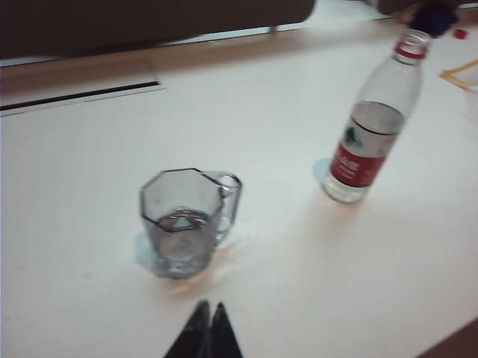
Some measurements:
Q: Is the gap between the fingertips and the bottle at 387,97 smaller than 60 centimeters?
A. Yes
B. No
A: A
